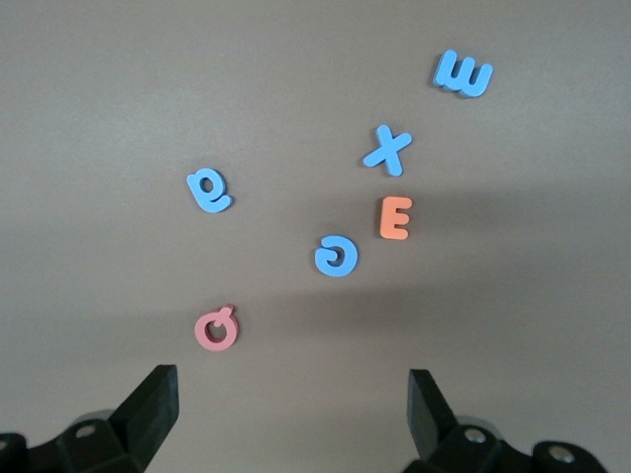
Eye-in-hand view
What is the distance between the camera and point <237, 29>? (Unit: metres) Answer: 0.277 m
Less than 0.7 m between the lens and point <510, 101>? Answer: yes
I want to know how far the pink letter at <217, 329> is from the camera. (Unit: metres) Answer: 0.314 m
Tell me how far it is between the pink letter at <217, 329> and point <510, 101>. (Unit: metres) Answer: 0.284 m
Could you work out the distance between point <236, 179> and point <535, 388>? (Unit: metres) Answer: 0.300 m
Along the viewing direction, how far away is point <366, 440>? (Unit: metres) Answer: 0.331 m
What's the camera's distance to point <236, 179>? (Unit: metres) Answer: 0.295 m
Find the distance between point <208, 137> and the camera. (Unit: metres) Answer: 0.290 m
